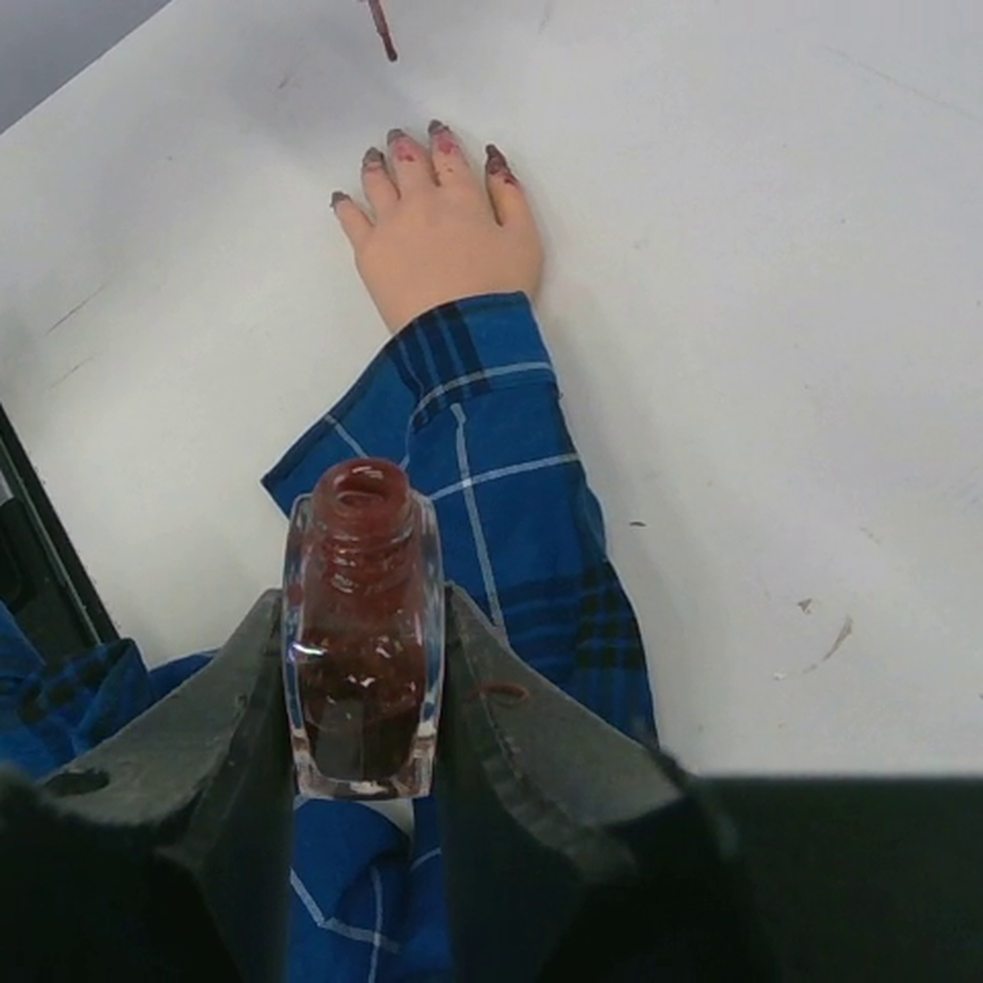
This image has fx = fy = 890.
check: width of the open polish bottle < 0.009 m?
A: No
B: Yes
A: No
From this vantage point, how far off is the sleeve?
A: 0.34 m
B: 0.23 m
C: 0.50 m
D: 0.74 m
A: 0.34 m
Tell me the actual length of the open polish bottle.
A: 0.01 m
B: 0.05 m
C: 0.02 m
B: 0.05 m
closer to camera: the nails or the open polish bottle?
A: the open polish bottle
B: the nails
A: the open polish bottle
